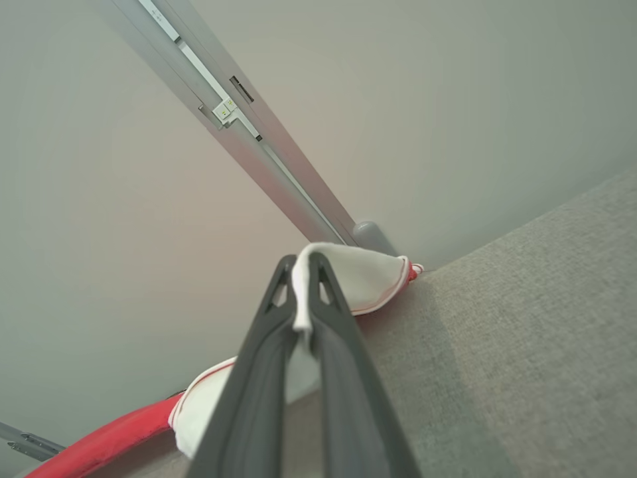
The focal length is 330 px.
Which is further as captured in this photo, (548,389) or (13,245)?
(13,245)

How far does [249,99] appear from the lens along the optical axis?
400mm

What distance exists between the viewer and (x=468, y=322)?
0.176 m

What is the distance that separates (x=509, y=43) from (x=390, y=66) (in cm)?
13.5

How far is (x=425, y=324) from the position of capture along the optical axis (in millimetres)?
192

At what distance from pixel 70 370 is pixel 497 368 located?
0.818 metres

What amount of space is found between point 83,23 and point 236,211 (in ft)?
0.925

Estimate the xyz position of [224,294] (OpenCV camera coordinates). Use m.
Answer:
(-0.163, 0.096, 0.556)

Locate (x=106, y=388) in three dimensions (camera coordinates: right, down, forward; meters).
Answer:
(-0.471, 0.333, 0.684)

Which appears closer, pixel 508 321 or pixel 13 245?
pixel 508 321

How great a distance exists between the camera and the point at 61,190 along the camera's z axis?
43.4 cm

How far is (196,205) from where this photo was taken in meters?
0.462

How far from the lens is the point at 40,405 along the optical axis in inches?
28.02

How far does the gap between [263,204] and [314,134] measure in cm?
12.1

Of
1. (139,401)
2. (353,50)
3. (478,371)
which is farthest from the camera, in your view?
(139,401)

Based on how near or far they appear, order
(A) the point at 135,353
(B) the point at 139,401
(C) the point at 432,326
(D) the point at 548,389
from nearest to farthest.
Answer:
(D) the point at 548,389 → (C) the point at 432,326 → (A) the point at 135,353 → (B) the point at 139,401

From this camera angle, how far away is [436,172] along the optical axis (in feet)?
1.542

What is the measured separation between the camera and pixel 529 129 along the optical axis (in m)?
0.442

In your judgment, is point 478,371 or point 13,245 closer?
point 478,371

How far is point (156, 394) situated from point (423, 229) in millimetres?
660

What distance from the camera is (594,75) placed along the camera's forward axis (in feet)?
1.342

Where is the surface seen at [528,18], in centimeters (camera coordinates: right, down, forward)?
(23.3, -24.5, 37.1)

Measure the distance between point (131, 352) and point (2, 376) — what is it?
1.093ft
